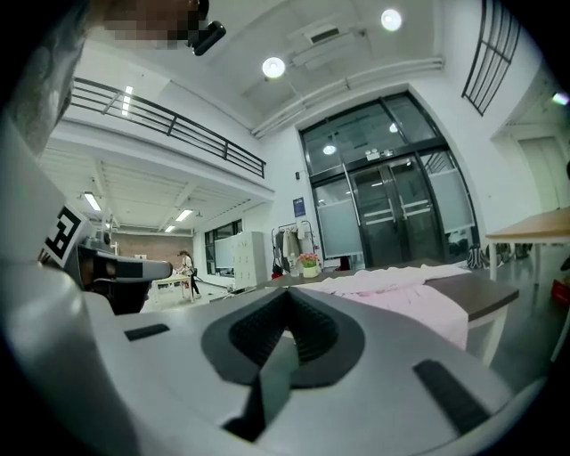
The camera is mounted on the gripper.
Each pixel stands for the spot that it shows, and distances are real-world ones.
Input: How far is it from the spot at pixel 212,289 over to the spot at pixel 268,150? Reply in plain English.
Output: 536cm or so.
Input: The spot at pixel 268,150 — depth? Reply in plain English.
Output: About 396cm.
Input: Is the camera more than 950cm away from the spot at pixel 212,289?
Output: No.
